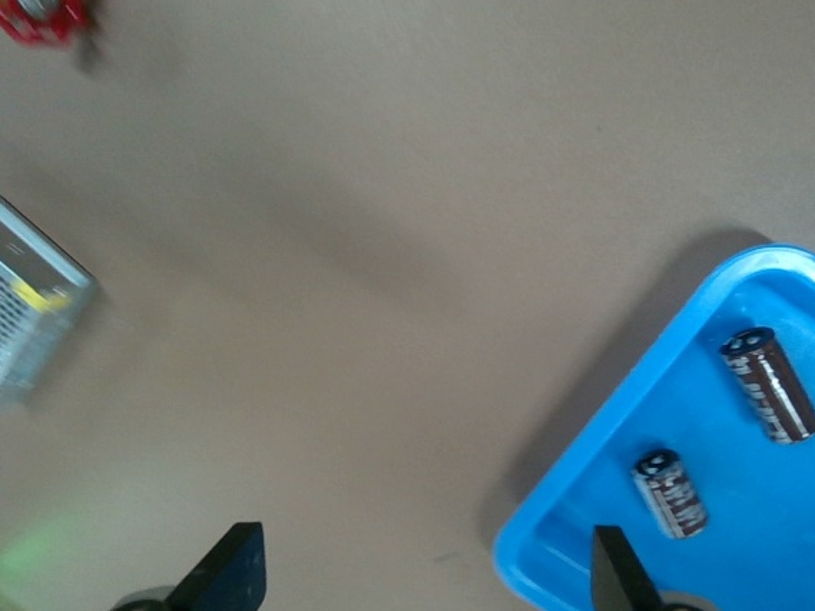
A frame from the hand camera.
how about the black capacitor at x=755, y=359, up or down from the gripper's centerline in the gripper cam?
Answer:
up
The black capacitor at x=755, y=359 — how far ahead of the fingertips along the approach axis?
Answer:
0.131 m
Q: lateral offset of the black capacitor at x=755, y=359 from the end effector's fingertips.
Answer:
right: 0.164 m
